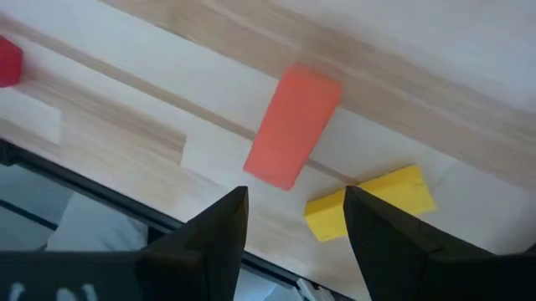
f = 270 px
Seen from the wrist camera, the red block @ (x=10, y=51) sits off the gripper axis vertically, at 56 millimetres up.
The displacement from the fingertips to the orange block @ (x=307, y=94) in the end-effector frame is 7 millimetres to the right, 37 millimetres up and 34 millimetres forward.
Compared with the jaws, the yellow block @ (x=399, y=187) is off to the right.
Moving straight along its axis, the tool tip reaches the level of the yellow block @ (x=399, y=187) after 50 millimetres.
